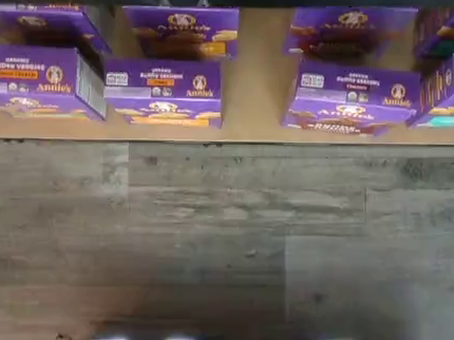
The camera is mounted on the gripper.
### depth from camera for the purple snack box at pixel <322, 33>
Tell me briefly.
About 0.797 meters.

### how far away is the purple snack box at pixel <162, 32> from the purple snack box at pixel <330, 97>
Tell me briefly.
About 0.237 meters apart.

